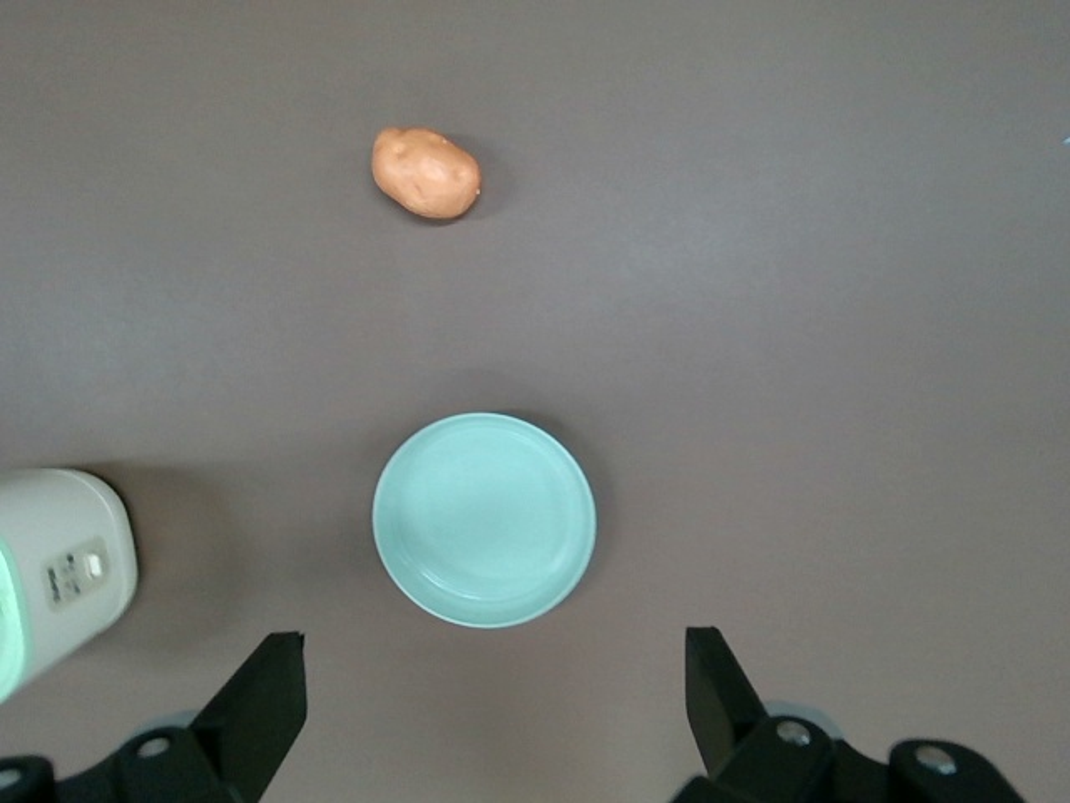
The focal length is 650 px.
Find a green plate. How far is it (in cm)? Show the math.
Pixel: (485, 502)
Edges: (373, 520), (594, 520)
Apparent size = 594 - 373 = 221 px
Real size ≈ 19.8 cm
Depth = focal length · real size / apparent size = 650 · 19.8 / 221 = 58.2 cm
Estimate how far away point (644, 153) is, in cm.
55.6
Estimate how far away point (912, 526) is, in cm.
58.7
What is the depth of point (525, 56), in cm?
55.0
